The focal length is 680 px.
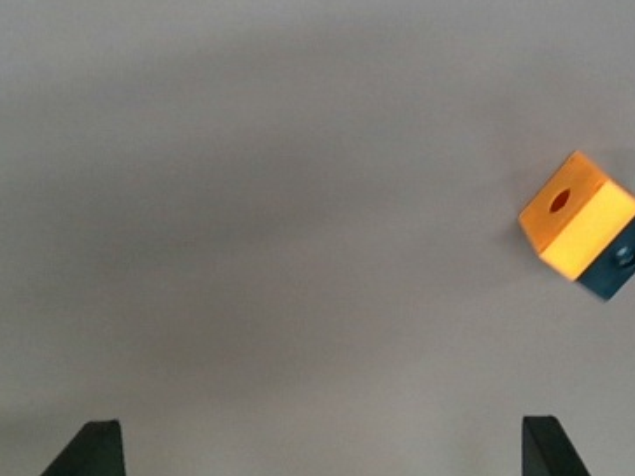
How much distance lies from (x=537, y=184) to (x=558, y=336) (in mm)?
144

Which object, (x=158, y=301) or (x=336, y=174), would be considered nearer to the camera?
(x=336, y=174)

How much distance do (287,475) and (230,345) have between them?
0.150 m

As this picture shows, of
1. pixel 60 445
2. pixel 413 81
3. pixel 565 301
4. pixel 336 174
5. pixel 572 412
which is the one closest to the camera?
pixel 413 81

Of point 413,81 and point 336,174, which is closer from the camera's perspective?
point 413,81

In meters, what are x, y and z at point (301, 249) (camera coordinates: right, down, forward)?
(-0.012, 0.009, 0.563)

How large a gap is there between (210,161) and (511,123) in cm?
23.6

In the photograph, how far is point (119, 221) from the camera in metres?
0.562

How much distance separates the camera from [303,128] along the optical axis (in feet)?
1.708

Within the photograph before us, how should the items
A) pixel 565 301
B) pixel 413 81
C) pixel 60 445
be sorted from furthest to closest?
pixel 60 445 > pixel 565 301 > pixel 413 81

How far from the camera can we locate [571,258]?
0.469 meters

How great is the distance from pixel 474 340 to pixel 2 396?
42.4 centimetres

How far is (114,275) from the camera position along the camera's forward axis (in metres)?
0.583

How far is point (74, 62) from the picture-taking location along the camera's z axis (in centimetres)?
51.0

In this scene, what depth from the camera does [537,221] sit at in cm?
50.5

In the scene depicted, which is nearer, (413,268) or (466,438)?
(413,268)

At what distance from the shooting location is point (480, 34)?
0.482 metres

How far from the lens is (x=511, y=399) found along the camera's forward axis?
613mm

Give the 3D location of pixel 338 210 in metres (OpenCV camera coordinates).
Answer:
(0.018, -0.022, 0.547)

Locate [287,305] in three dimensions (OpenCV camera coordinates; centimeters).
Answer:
(-2.4, 5.6, 58.6)

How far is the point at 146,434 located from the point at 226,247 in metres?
0.208

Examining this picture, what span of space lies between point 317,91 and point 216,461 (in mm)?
364

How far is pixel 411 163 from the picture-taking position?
20.73 inches
